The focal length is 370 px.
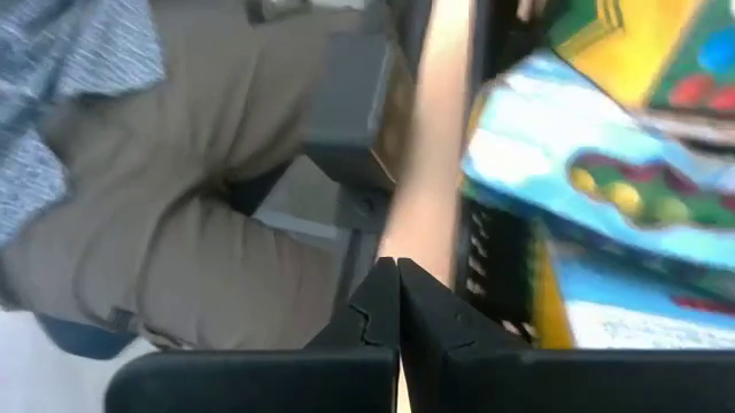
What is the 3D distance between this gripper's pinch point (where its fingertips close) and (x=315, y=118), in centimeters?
5.8

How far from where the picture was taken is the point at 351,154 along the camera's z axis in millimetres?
125

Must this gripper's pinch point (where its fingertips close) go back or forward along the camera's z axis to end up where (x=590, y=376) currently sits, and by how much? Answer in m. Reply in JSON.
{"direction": "back", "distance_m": 0.072}

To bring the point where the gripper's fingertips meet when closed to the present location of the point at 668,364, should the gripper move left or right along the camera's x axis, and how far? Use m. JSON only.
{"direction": "right", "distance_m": 0.020}

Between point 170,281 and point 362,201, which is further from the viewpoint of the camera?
point 170,281

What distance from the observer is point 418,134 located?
173 mm

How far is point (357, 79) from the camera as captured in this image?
12.5 centimetres

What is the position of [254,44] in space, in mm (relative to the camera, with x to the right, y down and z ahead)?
(-129, -195, 434)

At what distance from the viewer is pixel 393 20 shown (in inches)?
7.39

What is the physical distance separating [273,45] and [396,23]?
0.292 m

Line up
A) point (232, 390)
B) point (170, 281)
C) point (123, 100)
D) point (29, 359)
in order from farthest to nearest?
1. point (29, 359)
2. point (123, 100)
3. point (170, 281)
4. point (232, 390)

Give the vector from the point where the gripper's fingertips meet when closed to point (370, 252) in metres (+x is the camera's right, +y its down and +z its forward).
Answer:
(-0.008, 0.000, 0.055)

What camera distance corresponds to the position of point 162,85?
1.410 feet

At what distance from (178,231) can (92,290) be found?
10.4cm

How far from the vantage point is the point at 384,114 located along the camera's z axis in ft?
0.413

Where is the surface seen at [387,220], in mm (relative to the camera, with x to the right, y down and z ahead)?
(10, 5, 167)

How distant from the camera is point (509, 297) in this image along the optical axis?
0.090 metres

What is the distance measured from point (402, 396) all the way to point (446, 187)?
0.087 metres

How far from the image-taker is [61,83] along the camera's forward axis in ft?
1.291

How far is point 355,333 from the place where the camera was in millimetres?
64

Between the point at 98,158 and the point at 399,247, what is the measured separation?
0.392m

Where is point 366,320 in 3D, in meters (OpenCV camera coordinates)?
(0.000, 0.020, 0.069)

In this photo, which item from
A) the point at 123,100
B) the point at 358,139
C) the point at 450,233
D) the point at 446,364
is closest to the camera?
the point at 446,364

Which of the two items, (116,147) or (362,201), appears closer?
(362,201)

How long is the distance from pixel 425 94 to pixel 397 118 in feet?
0.148

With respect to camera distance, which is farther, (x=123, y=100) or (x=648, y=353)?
(x=123, y=100)

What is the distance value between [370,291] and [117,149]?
433mm
